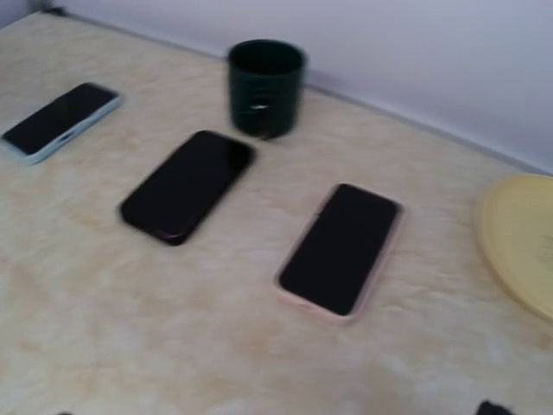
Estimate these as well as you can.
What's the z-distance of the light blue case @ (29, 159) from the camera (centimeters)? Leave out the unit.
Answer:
44.9
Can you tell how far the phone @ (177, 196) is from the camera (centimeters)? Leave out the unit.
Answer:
41.8
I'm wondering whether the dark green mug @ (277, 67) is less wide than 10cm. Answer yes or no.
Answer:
yes
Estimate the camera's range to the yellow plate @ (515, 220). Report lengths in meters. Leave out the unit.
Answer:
0.426
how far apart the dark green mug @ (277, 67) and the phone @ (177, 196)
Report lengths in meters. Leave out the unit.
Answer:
0.200
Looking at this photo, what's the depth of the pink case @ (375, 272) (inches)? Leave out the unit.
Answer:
14.5
